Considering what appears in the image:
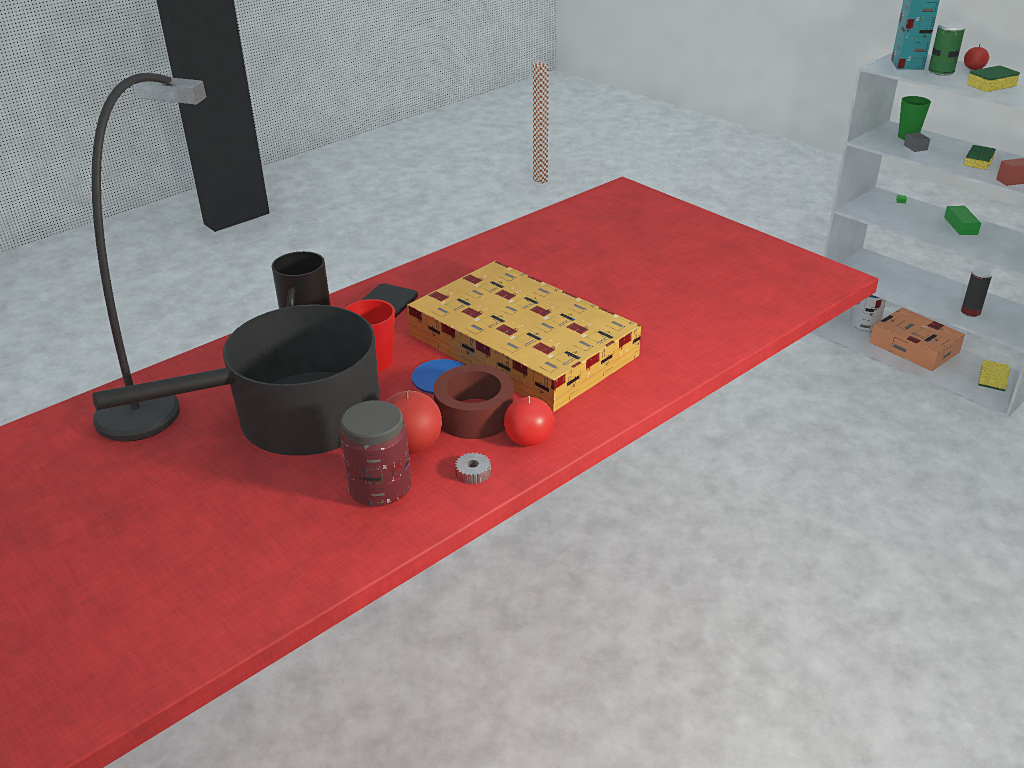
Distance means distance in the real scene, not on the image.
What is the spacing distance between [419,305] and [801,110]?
340.6 cm

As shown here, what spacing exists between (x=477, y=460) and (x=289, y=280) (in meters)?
0.45

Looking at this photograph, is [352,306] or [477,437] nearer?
[477,437]

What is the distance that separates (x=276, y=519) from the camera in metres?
1.21

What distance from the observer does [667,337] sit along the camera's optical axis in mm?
1532

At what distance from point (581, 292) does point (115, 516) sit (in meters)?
0.81

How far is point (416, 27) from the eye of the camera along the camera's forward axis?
181.78 inches

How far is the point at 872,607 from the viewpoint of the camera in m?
2.21

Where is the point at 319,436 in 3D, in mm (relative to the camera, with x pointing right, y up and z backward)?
(-251, -69, -1294)

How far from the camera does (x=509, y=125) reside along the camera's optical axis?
4.70 metres

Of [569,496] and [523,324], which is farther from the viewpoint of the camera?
[569,496]

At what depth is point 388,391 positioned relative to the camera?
142.5 centimetres

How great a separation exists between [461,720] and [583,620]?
1.199 feet

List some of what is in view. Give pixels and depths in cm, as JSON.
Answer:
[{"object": "box", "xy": [525, 332], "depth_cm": 144.7}, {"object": "gear", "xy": [473, 468], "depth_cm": 125.7}]

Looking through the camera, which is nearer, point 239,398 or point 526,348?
point 239,398

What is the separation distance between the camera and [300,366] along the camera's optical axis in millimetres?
1451

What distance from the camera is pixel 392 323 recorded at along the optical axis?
1.44 m

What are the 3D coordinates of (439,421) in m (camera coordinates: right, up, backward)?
(-0.094, -0.049, -1.287)
